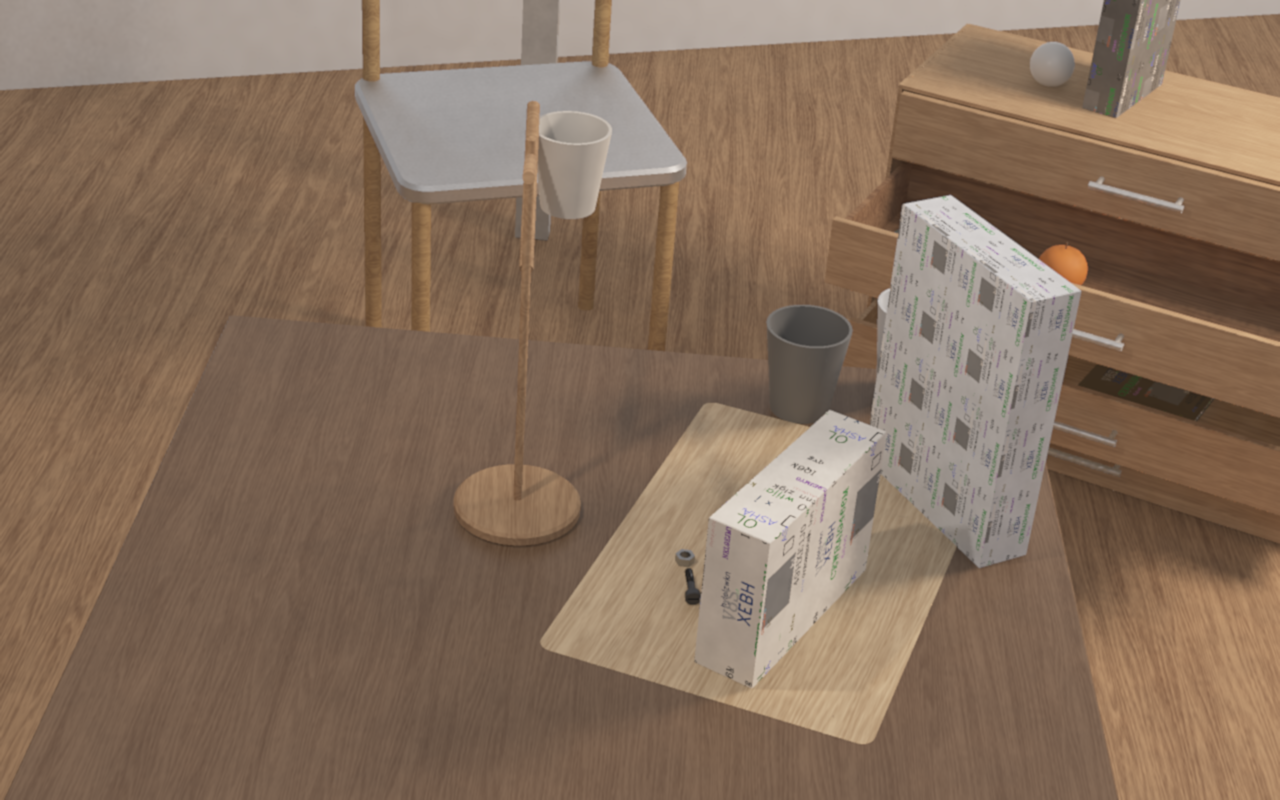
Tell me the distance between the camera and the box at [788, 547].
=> 1.65m.
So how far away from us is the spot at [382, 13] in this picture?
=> 4.27m.
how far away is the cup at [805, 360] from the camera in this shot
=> 2.01m.
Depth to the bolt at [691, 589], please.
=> 1.78m.
